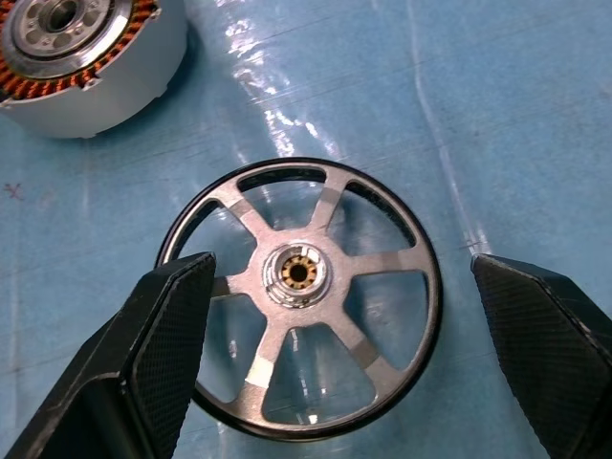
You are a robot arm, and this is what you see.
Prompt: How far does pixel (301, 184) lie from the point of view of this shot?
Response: 14.0 centimetres

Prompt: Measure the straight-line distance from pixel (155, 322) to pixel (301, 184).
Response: 8.5 centimetres

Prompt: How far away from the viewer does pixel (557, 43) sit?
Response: 14.3 centimetres

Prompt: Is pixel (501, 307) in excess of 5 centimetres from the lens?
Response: yes

